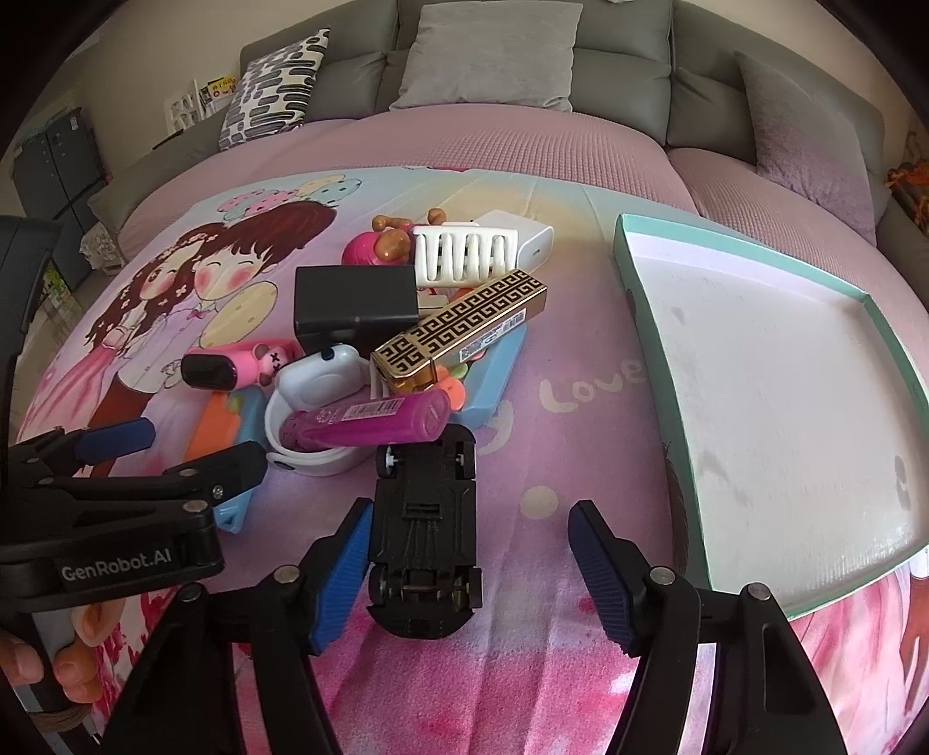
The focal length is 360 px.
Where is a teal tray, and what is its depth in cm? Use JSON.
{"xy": [644, 325], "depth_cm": 15.5}
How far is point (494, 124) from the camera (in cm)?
43.1
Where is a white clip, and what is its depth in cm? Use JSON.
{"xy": [465, 255], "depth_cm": 16.2}
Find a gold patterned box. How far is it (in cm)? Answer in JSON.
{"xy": [458, 330], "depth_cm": 13.7}
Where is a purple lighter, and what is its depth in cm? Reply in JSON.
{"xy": [365, 427], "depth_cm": 11.7}
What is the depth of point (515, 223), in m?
0.198
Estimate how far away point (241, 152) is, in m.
0.624
